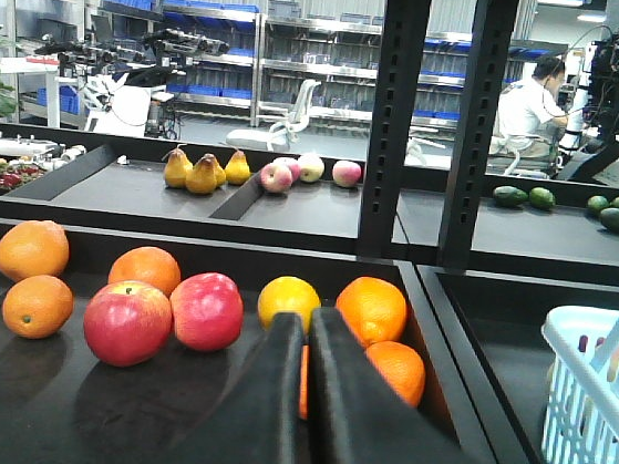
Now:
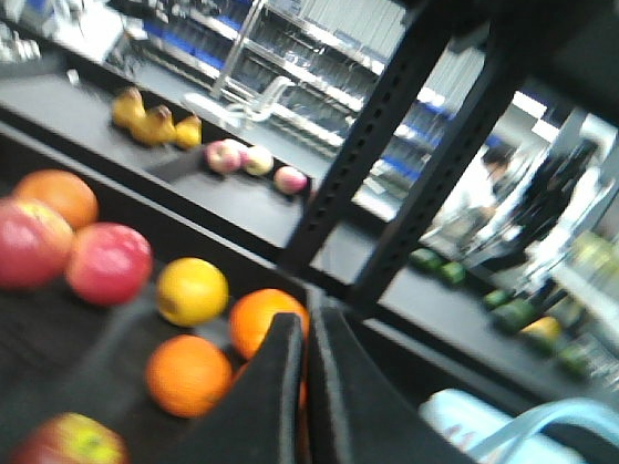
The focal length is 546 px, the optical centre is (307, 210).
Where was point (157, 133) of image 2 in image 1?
[210, 179]
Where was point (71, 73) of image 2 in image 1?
[121, 159]
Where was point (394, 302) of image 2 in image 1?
[490, 247]
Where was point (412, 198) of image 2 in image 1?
[459, 141]
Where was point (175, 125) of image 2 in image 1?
[223, 166]
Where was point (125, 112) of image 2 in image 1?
[176, 172]
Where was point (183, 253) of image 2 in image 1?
[268, 276]
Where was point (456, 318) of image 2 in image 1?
[561, 238]
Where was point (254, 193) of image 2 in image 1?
[317, 198]
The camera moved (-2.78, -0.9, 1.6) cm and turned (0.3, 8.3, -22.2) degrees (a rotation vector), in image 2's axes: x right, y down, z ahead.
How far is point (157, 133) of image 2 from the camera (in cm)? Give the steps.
Same point in image 1: (210, 179)
Lens distortion: small
With the camera's turn undone = (210, 179) rotated by (-0.3, -8.3, 22.2) degrees = (147, 130)
Shift in x = 147 - 157 = -10 px
Pixels from centre = 147 - 307 = -160 px
Depth = (focal length * move right - pixels from centre * move ahead) / shift = (546 * (-2.78) - (-160) * 1.6) / (-10) = (-1517.88 - (-256)) / (-10) = -1261.88 / (-10) = 126.2 cm
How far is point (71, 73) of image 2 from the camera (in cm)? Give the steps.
Same point in image 1: (121, 159)
Lens distortion: small
With the camera's turn undone = (121, 159) rotated by (-0.3, -8.3, 22.2) degrees = (65, 73)
Shift in x = 65 - 71 = -6 px, too small to triangulate
Depth ≈ 149.0 cm
